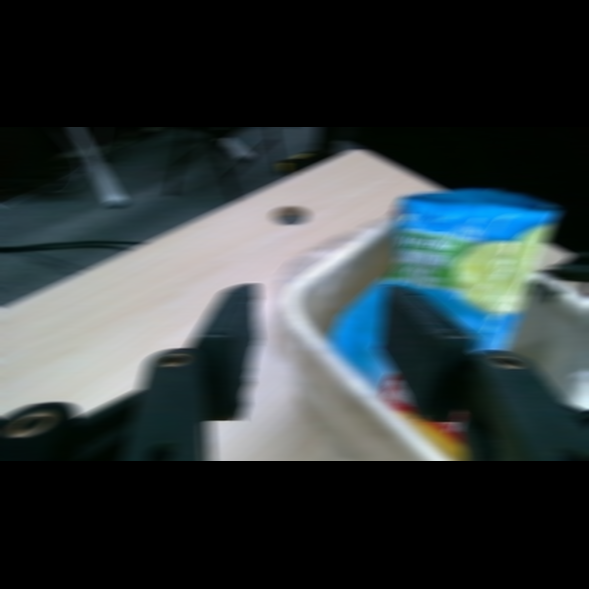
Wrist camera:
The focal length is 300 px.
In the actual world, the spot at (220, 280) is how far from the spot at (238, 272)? about 2.6cm
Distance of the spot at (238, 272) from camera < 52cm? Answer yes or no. yes
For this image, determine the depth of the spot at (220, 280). about 39.1cm
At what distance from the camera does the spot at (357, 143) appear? about 155.9cm
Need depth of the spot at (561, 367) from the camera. about 20.8cm
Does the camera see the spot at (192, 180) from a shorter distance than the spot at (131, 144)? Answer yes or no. yes
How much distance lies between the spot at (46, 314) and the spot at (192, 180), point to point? about 145.7cm
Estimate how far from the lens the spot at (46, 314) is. about 35.8cm
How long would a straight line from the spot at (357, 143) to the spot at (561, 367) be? about 159.5cm
